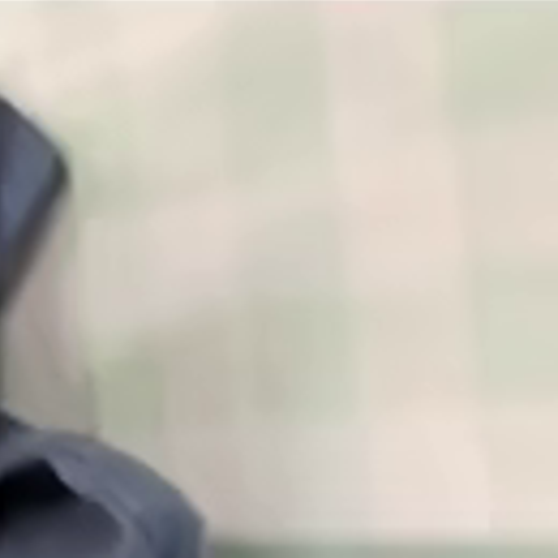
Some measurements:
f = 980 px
**Question:** camera to the spot at x=53, y=148 longer than camera to the spot at x=555, y=221?
**Answer:** Yes

**Question:** depth from camera for the spot at x=285, y=500
Tell me briefly.
**Answer:** Estimated at 35.1 cm.

**Question:** Report the point-to-point distance between the spot at x=53, y=148 and the spot at x=555, y=221. Tell me briefly.
**Answer:** It comes to 19.2 cm.

**Question:** What distance is the spot at x=276, y=397 from the camera at? Tell me briefly.
**Answer:** The spot at x=276, y=397 sits about 35.3 cm away.

**Question:** Checking: how far is the spot at x=242, y=349 from my camera right now? Tell me briefly.
**Answer:** I'd say 35.9 cm.

**Question:** Camera-to-spot at x=358, y=332 range? Tell me briefly.
**Answer:** 34.1 cm from the camera.

**Question:** How far from the camera would you say the spot at x=156, y=444 is? Tell me briefly.
**Answer:** Estimated at 37.5 cm.

